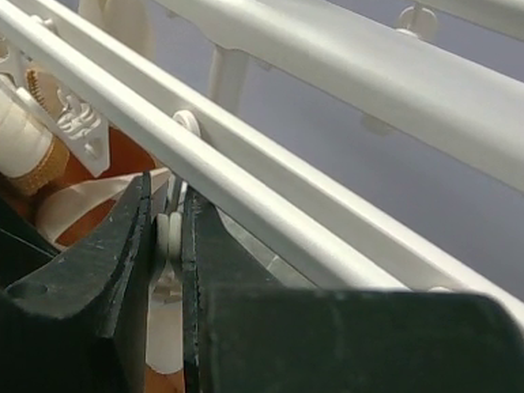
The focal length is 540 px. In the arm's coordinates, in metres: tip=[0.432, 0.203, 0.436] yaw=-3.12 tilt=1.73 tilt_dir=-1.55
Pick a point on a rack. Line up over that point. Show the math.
Rack: at (304, 44)
Going straight down, the gripper lands at: (169, 193)
Error right in the image ≈ 0.038 m
Error up in the image ≈ 0.025 m
Image right, in the arm's axes = (cos(yaw), sin(yaw)) = (cos(-3.12), sin(-3.12)) = (-1.000, -0.022)
Image up, in the arm's axes = (-sin(yaw), cos(yaw)) = (0.022, -1.000)
Move = error right × image right + error up × image up = 0.038 × (-1.000, -0.022) + 0.025 × (0.022, -1.000) = (-0.037, -0.026) m
Target = tip + move = (0.432, 0.203) + (-0.037, -0.026) = (0.395, 0.177) m
Distance to move = √((-0.037)² + (-0.026)²) = 0.045 m
Lined up to begin with (within 0.02 m)? 0.045 ≥ 0.02, so no
